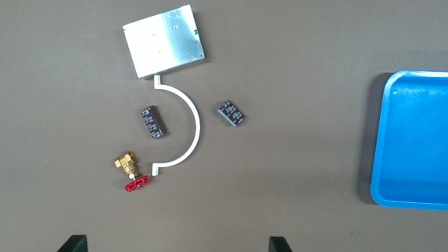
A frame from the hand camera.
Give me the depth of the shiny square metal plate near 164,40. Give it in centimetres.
56.2cm

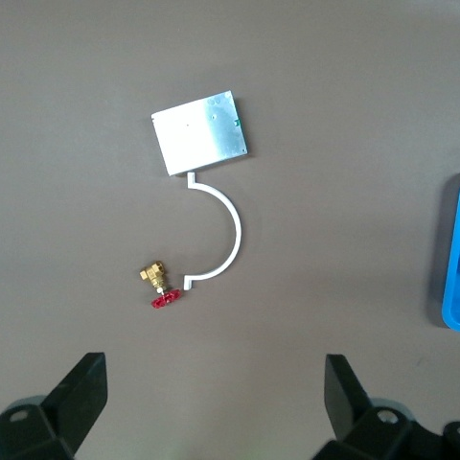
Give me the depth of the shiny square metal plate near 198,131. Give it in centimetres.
57.7cm

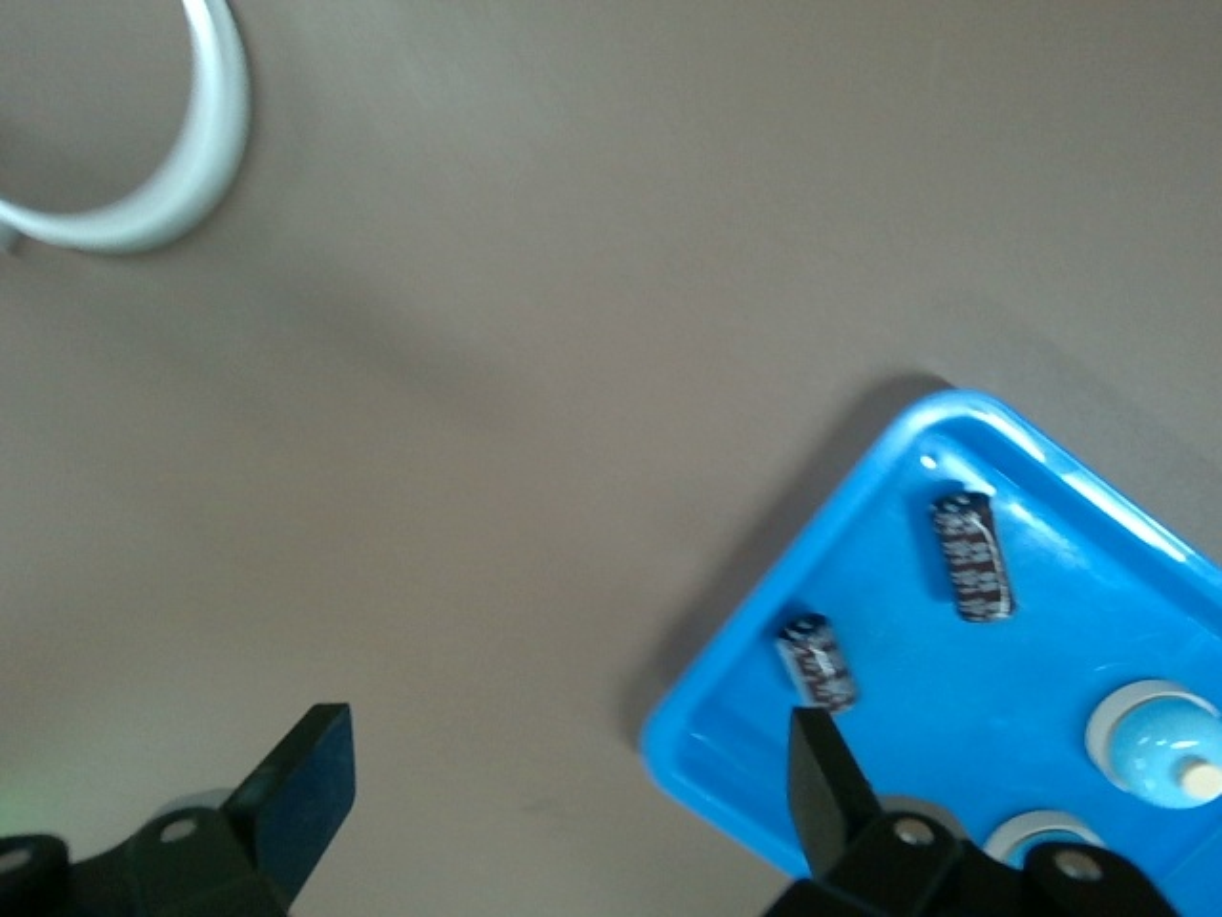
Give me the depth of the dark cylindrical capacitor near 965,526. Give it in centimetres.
35.7cm

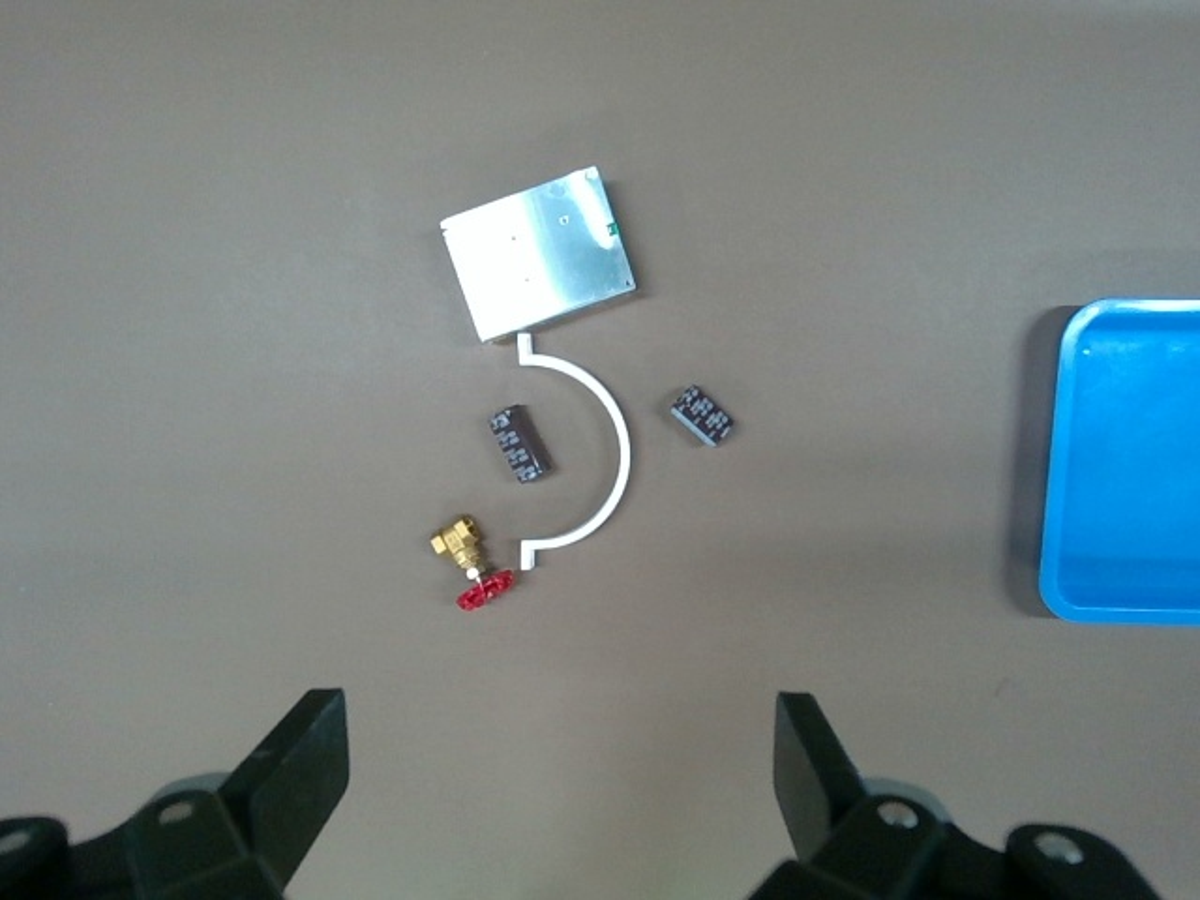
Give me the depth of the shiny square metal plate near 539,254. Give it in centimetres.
56.6cm

